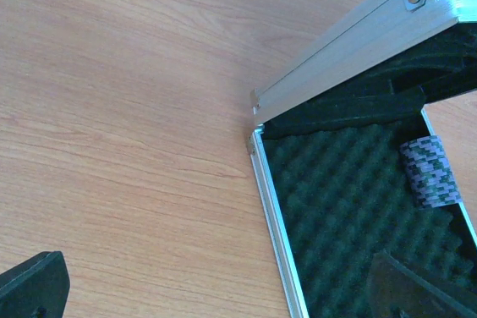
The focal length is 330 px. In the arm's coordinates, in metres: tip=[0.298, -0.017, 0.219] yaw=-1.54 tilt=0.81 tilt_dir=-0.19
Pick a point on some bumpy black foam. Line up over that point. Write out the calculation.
Bumpy black foam: pixel (346, 197)
Going straight down, the gripper lands at: (164, 273)
Offset right in the image ~ 0.172 m
Offset up in the image ~ 0.072 m
Image right, in the arm's axes = (cos(yaw), sin(yaw)) = (cos(-1.54), sin(-1.54)) = (0.031, -1.000)
Image up, in the arm's axes = (-sin(yaw), cos(yaw)) = (1.000, 0.031)
Move = offset right * image right + offset up * image up = 0.172 * (0.031, -1.000) + 0.072 * (1.000, 0.031) = (0.077, -0.170) m
New position = tip + move = (0.298, -0.017) + (0.077, -0.170) = (0.375, -0.187) m
Length of the move = sqrt(0.077**2 + (-0.170)**2) = 0.187 m
Lined up to begin with (within 0.02 m)? 0.187 >= 0.02, so no
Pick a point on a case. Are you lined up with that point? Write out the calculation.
Case: pixel (355, 178)
Going straight down, the gripper lands at: (164, 273)
Offset right in the image ~ 0.186 m
Offset up in the image ~ 0.091 m
Image right, in the arm's axes = (cos(yaw), sin(yaw)) = (cos(-1.54), sin(-1.54)) = (0.031, -1.000)
Image up, in the arm's axes = (-sin(yaw), cos(yaw)) = (1.000, 0.031)
Move = offset right * image right + offset up * image up = 0.186 * (0.031, -1.000) + 0.091 * (1.000, 0.031) = (0.097, -0.183) m
New position = tip + move = (0.298, -0.017) + (0.097, -0.183) = (0.395, -0.200) m
Length of the move = sqrt(0.097**2 + (-0.183)**2) = 0.207 m
Lined up (within 0.02 m)? 0.207 >= 0.02, so no
